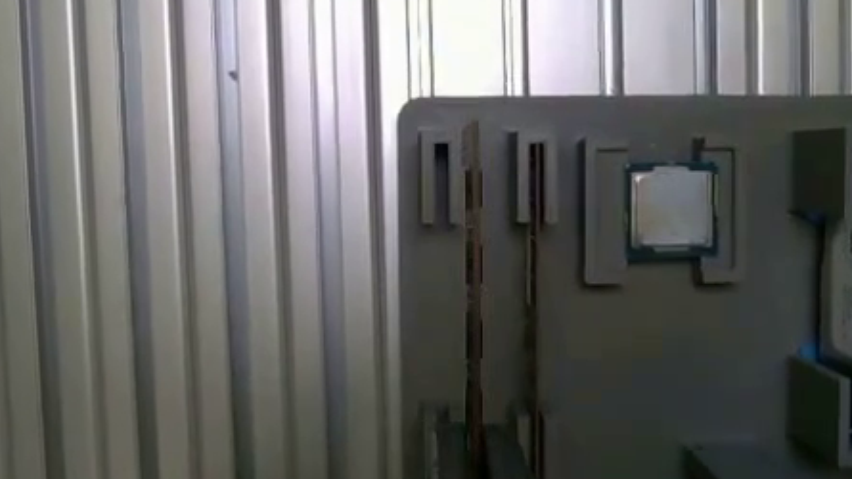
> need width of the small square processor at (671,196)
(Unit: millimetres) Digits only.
34
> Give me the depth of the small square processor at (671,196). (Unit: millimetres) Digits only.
294
